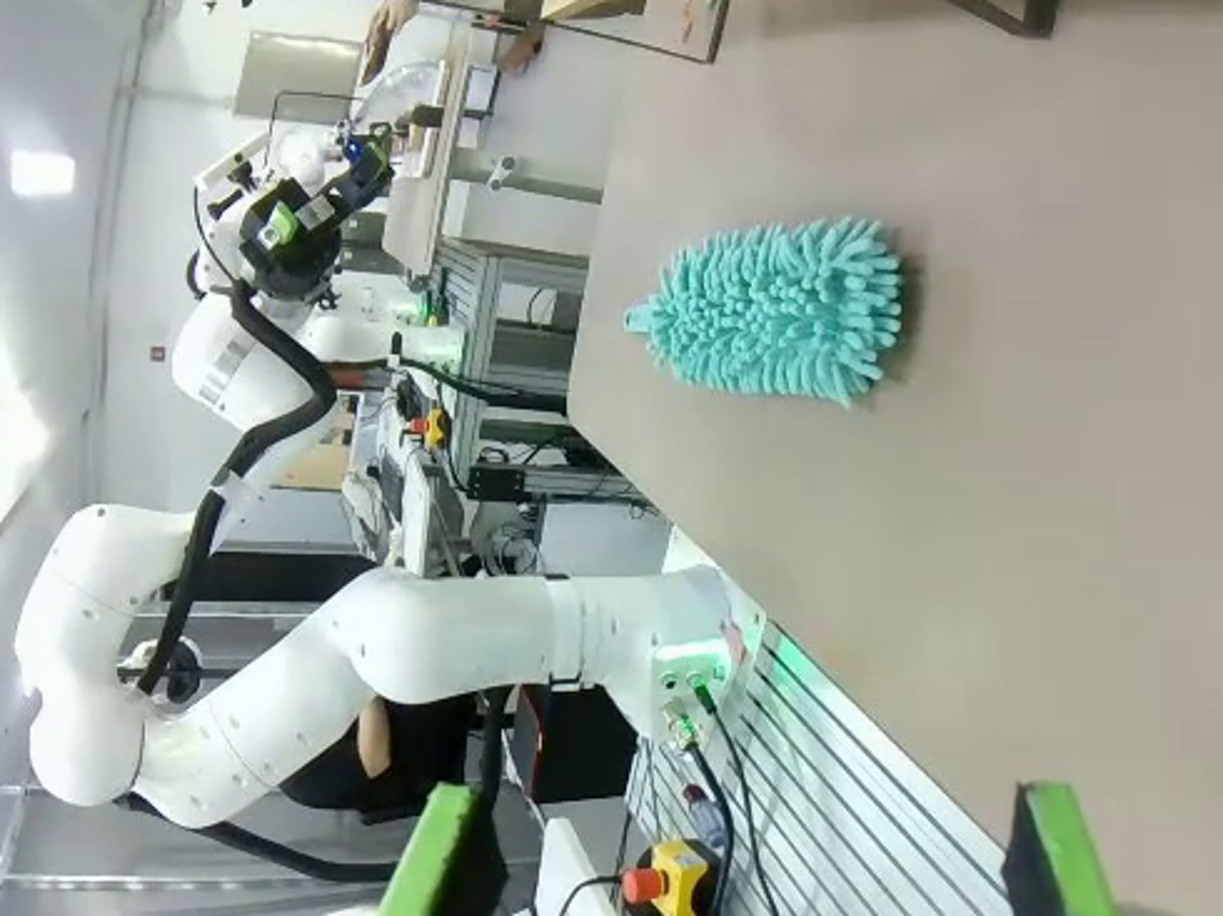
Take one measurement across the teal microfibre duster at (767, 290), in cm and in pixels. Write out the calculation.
Actual size ≈ 11.3 cm
Opposite edges: (755, 392), (775, 226)
Size in pixels = √((775 − 755)² + (392 − 226)²) = 167 px
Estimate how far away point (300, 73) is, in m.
4.632
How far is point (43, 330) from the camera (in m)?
3.745
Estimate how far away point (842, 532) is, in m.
0.555
